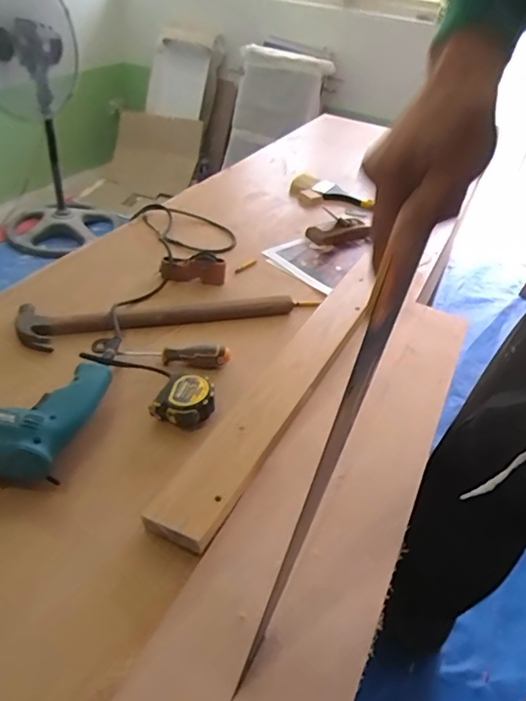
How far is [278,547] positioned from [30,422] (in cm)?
29.2

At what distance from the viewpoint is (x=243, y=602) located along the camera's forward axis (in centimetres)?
46.3

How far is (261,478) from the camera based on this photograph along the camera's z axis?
585 mm

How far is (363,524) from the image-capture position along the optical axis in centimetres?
54.8

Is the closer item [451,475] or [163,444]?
[451,475]

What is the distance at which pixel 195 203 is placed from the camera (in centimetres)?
117.5

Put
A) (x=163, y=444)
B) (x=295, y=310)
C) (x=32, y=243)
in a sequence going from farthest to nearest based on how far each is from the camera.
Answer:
(x=32, y=243)
(x=295, y=310)
(x=163, y=444)

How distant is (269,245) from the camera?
1069 mm

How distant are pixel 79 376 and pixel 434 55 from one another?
0.50 meters

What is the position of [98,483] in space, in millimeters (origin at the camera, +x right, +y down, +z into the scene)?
(-185, 150, 575)

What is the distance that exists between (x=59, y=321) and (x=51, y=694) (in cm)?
48.7

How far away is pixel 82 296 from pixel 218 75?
216.6 cm

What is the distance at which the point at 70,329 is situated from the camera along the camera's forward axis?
75.5 centimetres

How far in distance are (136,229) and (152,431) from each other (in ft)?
1.76

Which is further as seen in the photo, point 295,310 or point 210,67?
point 210,67

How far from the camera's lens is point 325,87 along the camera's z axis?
2393mm

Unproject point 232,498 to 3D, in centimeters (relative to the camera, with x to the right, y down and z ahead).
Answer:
(-3.2, 15.6, 54.2)

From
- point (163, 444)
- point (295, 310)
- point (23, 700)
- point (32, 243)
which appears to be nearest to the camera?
point (23, 700)

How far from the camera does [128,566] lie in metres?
0.51

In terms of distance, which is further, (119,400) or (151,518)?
(119,400)

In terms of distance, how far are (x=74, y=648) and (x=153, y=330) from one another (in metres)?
0.45

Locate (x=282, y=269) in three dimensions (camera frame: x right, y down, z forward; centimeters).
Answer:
(4.0, -16.1, 101.6)

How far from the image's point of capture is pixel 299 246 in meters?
1.07
